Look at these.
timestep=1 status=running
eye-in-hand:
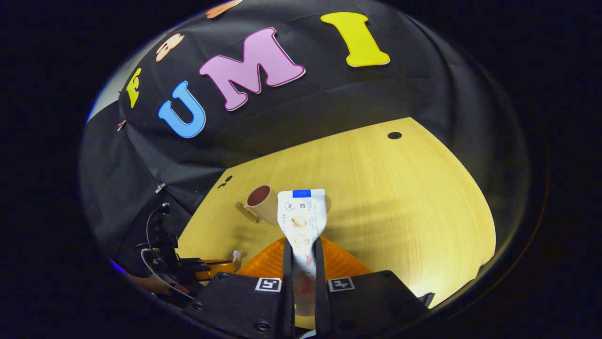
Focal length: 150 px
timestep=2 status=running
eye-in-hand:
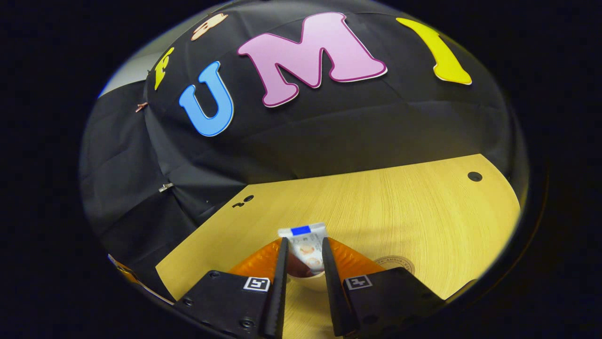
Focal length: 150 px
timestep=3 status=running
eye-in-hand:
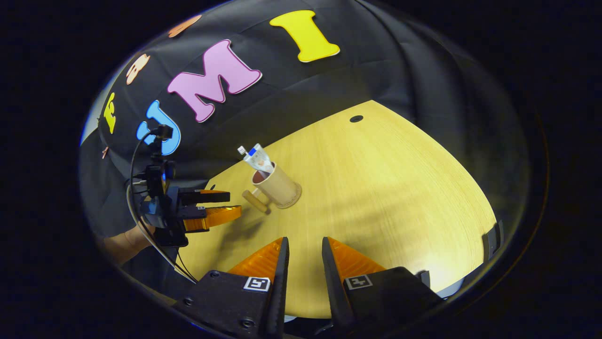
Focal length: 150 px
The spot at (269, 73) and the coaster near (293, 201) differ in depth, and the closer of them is the coaster near (293, 201).
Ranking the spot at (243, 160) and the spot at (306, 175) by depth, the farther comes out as the spot at (243, 160).
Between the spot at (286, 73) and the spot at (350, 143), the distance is thirty-nine centimetres.
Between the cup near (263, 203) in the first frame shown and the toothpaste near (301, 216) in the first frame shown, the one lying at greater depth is the cup.
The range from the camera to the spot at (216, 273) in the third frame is seven centimetres.
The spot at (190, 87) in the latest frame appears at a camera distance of thirty-nine centimetres.
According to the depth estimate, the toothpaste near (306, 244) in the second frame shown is fourteen centimetres from the camera.
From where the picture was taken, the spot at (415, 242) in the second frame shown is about nineteen centimetres away.
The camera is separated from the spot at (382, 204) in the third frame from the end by thirty centimetres.
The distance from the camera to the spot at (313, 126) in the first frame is sixty-three centimetres.
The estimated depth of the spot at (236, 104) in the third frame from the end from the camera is fifty-three centimetres.
